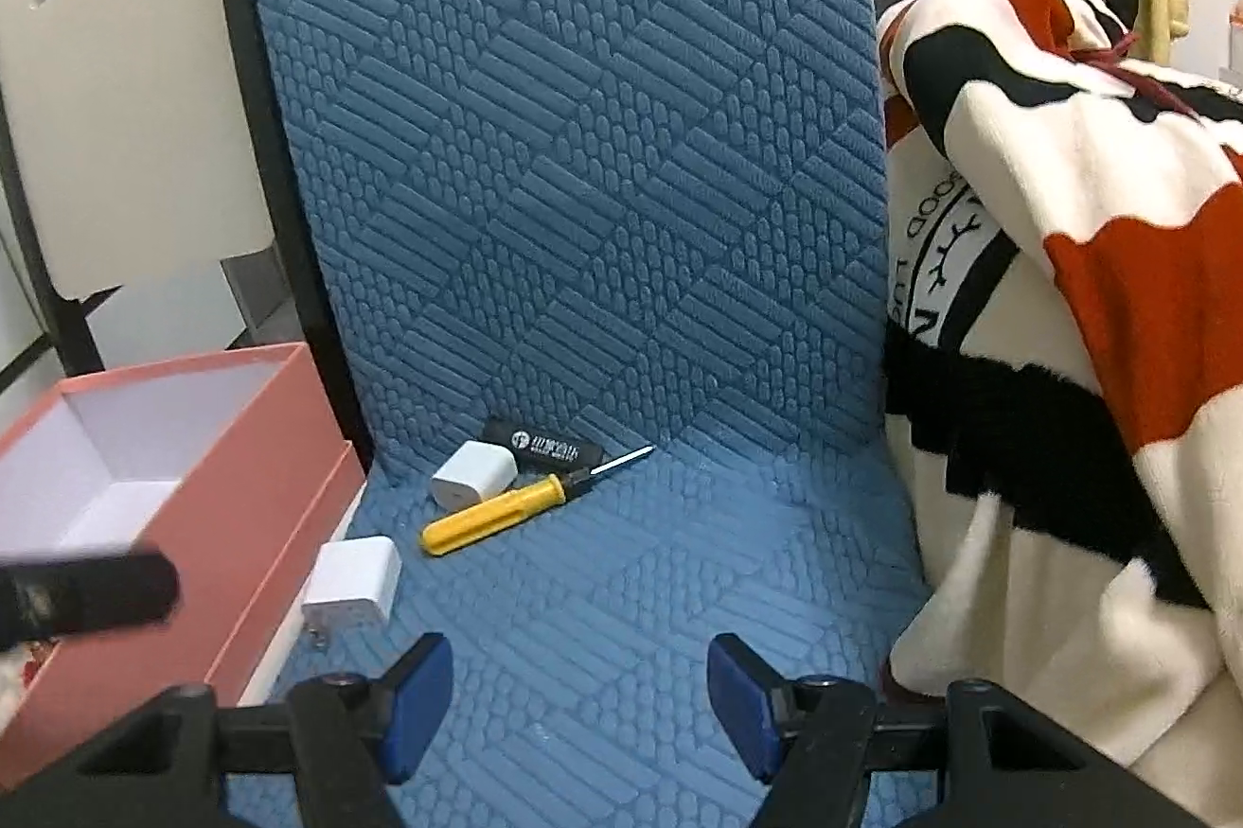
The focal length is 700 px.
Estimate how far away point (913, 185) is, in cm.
36.8
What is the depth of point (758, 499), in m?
0.413
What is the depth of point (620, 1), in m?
0.319
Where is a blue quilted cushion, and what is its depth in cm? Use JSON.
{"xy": [586, 140], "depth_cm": 36.1}
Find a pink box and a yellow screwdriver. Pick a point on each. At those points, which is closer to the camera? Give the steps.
Pink box: pixel (218, 461), depth ≈ 38.5 cm
Yellow screwdriver: pixel (512, 507), depth ≈ 44.3 cm
Comparison: 38.5 < 44.3
Closer to the camera: pink box
